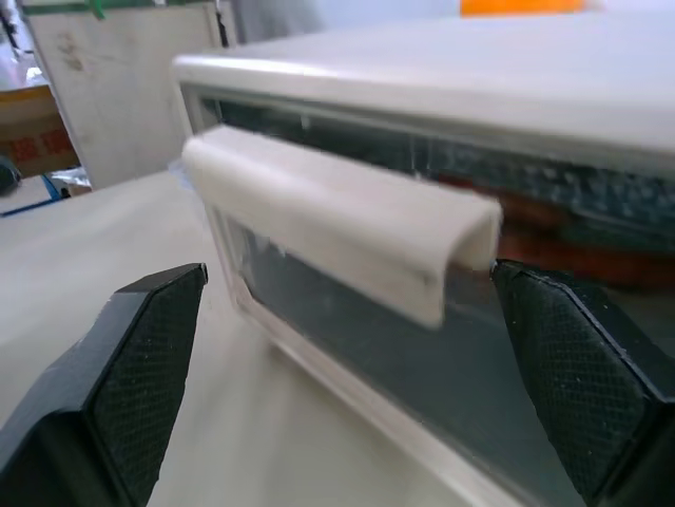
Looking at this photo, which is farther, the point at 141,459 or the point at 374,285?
the point at 374,285

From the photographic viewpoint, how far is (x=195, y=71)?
0.645ft

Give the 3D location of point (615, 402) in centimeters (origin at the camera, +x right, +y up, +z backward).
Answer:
(4.2, -2.2, -6.1)

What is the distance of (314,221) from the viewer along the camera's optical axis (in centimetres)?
11.6

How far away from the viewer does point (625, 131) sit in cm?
8.5

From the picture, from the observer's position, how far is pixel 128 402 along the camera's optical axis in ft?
0.208

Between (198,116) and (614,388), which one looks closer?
(614,388)

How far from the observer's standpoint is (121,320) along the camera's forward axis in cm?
6.9

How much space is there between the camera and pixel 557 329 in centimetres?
7.4

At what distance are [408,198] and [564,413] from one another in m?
0.058

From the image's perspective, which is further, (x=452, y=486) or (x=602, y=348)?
(x=452, y=486)

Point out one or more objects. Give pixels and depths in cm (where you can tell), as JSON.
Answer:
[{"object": "sausage tray", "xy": [592, 248]}, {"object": "handle", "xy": [338, 217], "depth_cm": 11.0}]

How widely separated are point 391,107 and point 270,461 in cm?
20.1

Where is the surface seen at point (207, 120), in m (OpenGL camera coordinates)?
(-0.065, 0.069, -0.215)

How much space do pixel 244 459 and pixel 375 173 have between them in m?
0.193

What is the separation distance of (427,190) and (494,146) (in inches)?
0.88

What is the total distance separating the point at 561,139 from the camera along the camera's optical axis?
0.309 feet

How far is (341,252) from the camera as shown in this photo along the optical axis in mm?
113
